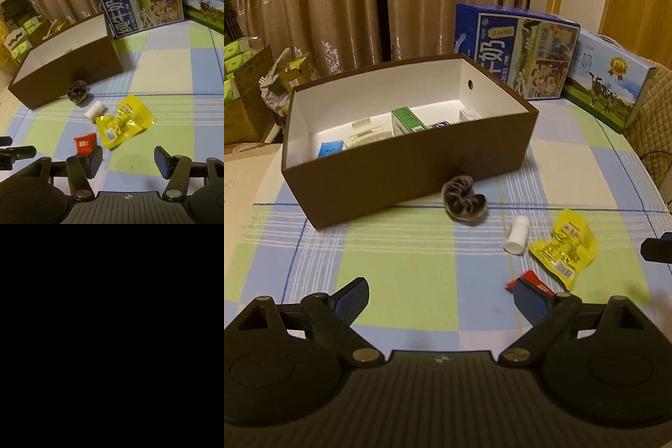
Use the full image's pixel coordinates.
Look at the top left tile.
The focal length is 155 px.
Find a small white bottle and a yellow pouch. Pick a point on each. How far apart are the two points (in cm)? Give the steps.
Small white bottle: pixel (95, 111), depth ≈ 33.1 cm
Yellow pouch: pixel (124, 122), depth ≈ 29.9 cm
Gap in the image plane ≈ 6.8 cm
Depth gap = 33.1 - 29.9 = 3.2 cm
Distance = sqrt(gap in the image plane^2 + depth gap^2) = sqrt(6.8^2 + 3.2^2) = 7.5 cm
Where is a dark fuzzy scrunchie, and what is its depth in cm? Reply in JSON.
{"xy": [77, 91], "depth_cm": 39.0}
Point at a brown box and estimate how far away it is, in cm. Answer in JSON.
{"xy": [63, 68], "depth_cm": 35.9}
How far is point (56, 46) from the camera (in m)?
0.53
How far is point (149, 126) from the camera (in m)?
0.30
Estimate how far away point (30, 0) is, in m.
1.32
